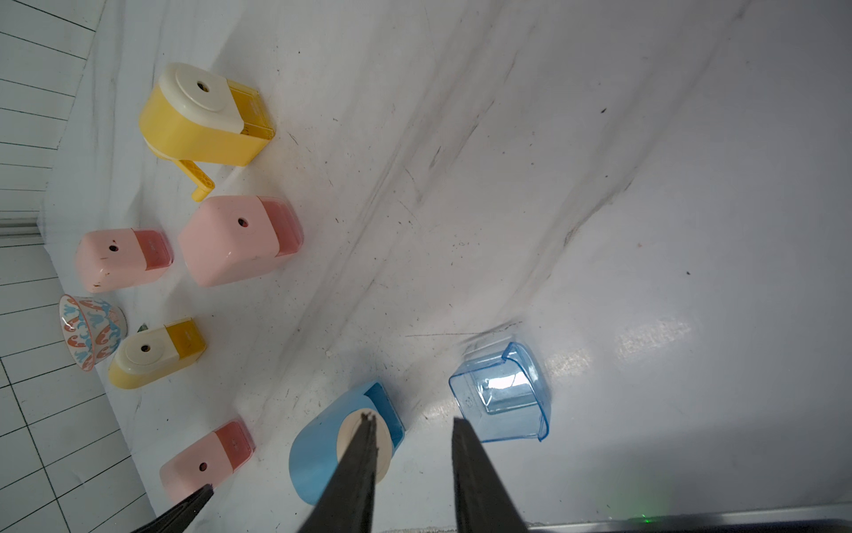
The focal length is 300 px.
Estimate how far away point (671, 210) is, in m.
0.170
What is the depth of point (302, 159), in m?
0.285
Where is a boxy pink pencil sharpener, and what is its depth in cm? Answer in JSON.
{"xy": [211, 459], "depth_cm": 35.9}
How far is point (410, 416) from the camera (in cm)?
27.5
